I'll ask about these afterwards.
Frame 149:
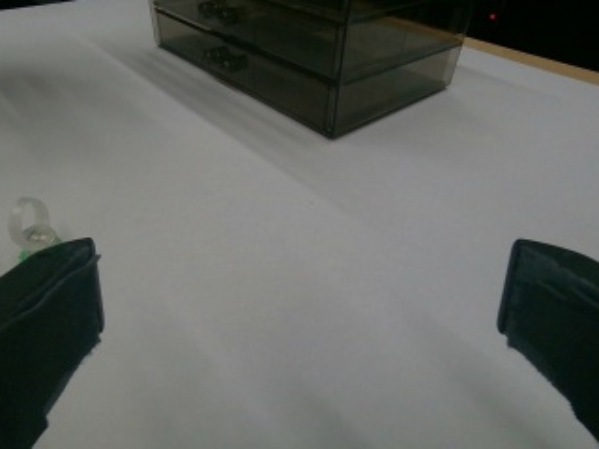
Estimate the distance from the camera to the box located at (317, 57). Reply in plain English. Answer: About 24.0cm from the camera.
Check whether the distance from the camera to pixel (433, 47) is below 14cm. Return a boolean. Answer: false
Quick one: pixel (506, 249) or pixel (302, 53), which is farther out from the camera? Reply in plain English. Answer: Pixel (302, 53) lies farther out.
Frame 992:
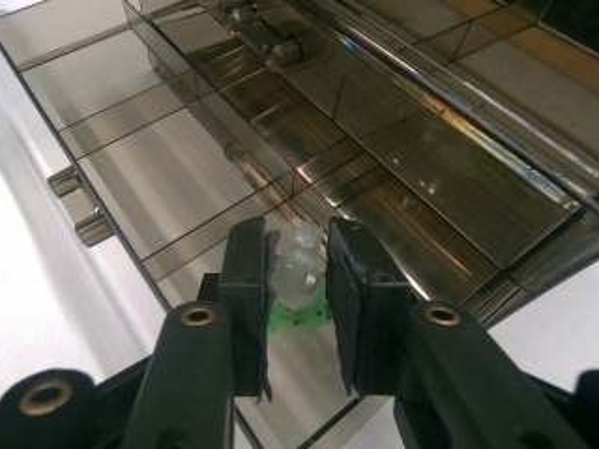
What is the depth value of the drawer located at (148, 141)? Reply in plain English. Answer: The drawer located at (148, 141) sits about 22.2cm away.
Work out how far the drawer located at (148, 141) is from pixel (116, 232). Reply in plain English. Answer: Around 10.9cm.
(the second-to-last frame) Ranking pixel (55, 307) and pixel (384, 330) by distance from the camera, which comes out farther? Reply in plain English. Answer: Pixel (384, 330) lies farther out.
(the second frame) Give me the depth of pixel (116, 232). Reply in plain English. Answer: Close to 12.8cm.
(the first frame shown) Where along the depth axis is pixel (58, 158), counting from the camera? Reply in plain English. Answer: Roughly 22.9cm.
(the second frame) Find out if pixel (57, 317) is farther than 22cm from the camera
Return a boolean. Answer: false
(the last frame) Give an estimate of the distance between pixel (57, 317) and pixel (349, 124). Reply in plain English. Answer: About 13.9cm.
